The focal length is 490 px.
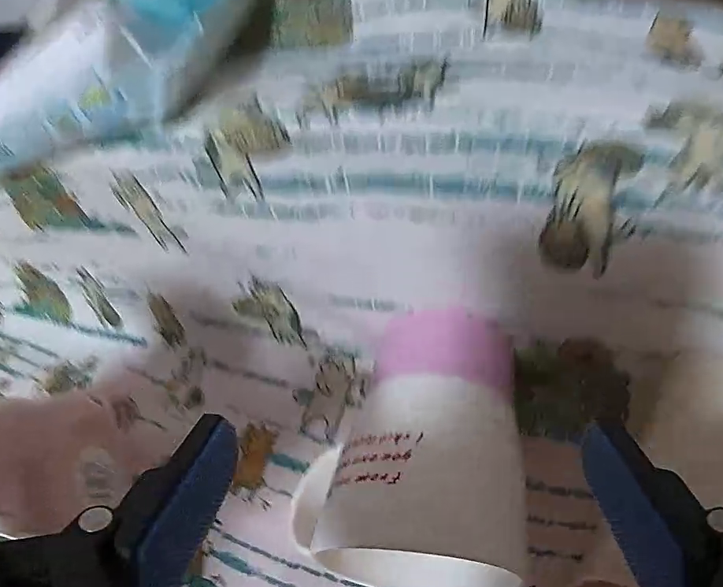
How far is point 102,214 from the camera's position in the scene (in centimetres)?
23.9

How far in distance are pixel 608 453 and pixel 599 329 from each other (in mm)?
104

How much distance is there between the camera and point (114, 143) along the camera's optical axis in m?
0.198

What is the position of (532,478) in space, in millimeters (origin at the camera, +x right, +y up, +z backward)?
(78, -87, -205)

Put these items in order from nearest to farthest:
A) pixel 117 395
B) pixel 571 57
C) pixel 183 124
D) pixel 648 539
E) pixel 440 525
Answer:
pixel 648 539 → pixel 440 525 → pixel 571 57 → pixel 183 124 → pixel 117 395

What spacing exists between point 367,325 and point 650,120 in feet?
0.501

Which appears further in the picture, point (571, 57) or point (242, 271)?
point (242, 271)

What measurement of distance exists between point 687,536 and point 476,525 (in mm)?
81

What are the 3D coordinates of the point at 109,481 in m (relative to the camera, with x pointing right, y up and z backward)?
(-0.133, -0.096, -0.213)

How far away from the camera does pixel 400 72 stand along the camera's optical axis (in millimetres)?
172

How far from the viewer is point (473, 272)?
0.184m

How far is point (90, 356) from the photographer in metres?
0.324

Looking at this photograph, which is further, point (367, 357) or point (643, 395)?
point (367, 357)

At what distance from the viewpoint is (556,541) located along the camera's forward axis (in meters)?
0.180

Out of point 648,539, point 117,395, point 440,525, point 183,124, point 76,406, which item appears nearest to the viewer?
point 648,539

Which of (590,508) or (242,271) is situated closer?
(590,508)

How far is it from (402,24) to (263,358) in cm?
19.5

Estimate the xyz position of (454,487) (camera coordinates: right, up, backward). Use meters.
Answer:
(0.028, -0.061, -0.141)

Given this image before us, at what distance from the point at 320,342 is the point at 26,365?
11.05 inches

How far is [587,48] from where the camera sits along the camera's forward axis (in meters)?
0.161

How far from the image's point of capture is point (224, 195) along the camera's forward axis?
0.195 meters

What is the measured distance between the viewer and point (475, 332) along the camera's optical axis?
0.646ft

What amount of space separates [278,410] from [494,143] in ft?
0.604
